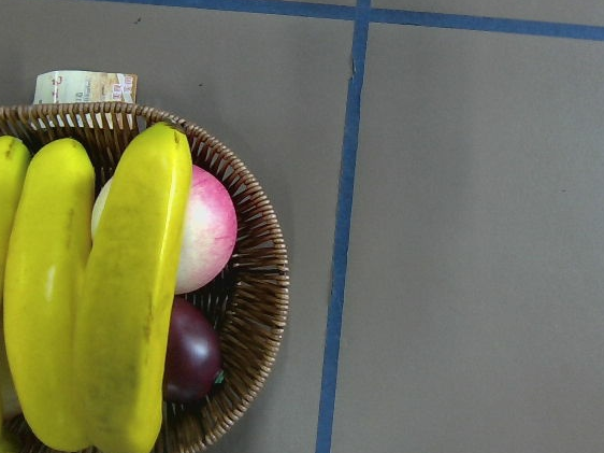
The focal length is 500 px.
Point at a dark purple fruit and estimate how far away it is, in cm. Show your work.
Pixel: (188, 350)
Edges: (189, 403), (199, 311)
Size in the image = sqrt((199 - 189)^2 + (403 - 311)^2) = 93 px
Actual size: about 5.5 cm
Depth = focal length * actual size / size in the image = 500 * 5.5 / 93 = 29.6 cm
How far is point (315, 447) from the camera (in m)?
0.342
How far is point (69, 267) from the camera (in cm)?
25.1
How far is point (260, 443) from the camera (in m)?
0.343
